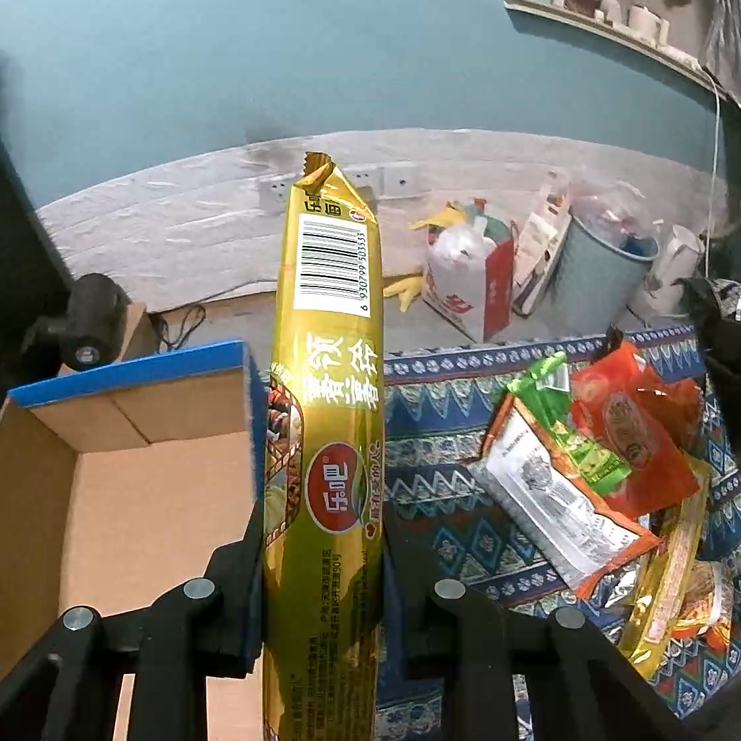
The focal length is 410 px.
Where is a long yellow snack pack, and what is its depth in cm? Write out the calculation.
Position in the image: (324, 487)
Endpoints: (266, 485), (382, 489)
Size in pixels = sqrt((382 - 266)**2 + (489 - 485)**2) = 116 px
Real size ~ 2.8 cm
Distance = focal length * real size / size in pixels = 410 * 2.8 / 116 = 9.9 cm
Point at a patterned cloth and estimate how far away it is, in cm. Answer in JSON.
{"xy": [442, 395], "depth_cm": 35.2}
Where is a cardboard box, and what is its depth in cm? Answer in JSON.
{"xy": [122, 470], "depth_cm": 34.5}
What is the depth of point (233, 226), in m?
0.803
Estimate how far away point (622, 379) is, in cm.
27.5
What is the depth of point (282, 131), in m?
0.638
